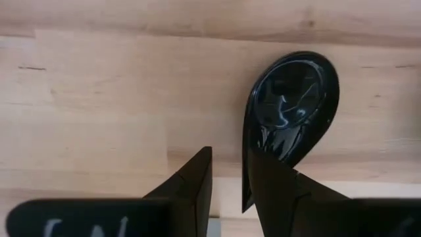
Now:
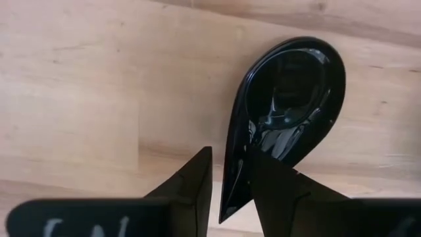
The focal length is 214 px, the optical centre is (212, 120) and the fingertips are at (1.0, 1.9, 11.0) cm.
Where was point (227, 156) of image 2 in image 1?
[244, 154]
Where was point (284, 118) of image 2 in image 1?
[289, 119]
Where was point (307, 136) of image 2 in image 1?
[309, 134]
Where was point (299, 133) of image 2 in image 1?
[302, 132]
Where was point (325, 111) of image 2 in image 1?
[323, 111]
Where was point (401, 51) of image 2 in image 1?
[388, 51]
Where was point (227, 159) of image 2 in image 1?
[244, 157]
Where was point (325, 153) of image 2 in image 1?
[329, 145]
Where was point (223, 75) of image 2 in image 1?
[233, 89]
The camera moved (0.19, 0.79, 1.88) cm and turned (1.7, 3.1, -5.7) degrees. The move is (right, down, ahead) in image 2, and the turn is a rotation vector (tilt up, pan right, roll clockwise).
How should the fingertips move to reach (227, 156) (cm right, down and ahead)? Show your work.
Same point in image 1: (244, 154)
Lens distortion: small
With the camera's turn undone = (244, 154) rotated by (-1.7, -3.1, 5.7) degrees = (229, 163)
Parallax in y = 163 − 156 = 7 px, too small to triangulate
Depth ≈ 10.1 cm
Right of the camera = (x − centre x) × depth ÷ focal length = (227 − 212) × 10.1 ÷ 214 = 0.7 cm
Down from the camera = (y − centre y) × depth ÷ focal length = (156 − 120) × 10.1 ÷ 214 = 1.7 cm
Offset = (right, down, depth) − fingertips = (0.7, 1.7, 10.1) − (1.0, 1.9, 11.0) = (-0.3, -0.2, -0.9) cm
Would the fingertips close on that exact spot? yes
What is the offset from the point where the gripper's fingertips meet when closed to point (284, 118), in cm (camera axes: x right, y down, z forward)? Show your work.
Same point in image 1: (289, 119)
Lens distortion: small
With the camera's turn undone = (289, 119) rotated by (-1.7, -3.1, 5.7) degrees = (276, 132)
Parallax in y = 132 − 118 = 14 px
Pixels from centre = 132 − 120 = 12 px
Depth = (focal length × move down − pixels from centre × move ahead) ÷ parallax = (214 × 0.79 − 12 × 1.88) ÷ 14 = (169.06 − 22.56) ÷ 14 = 146.5 ÷ 14 = 10.5 cm
Right of the camera = (x − centre x) × depth ÷ focal length = (284 − 212) × 10.5 ÷ 214 = 3.5 cm
Down from the camera = (y − centre y) × depth ÷ focal length = (118 − 120) × 10.5 ÷ 214 = -0.1 cm
Offset = (right, down, depth) − fingertips = (3.5, -0.1, 10.5) − (1.0, 1.9, 11.0) = (2.5, -2.0, -0.5) cm
Would the fingertips close on that exact spot? no
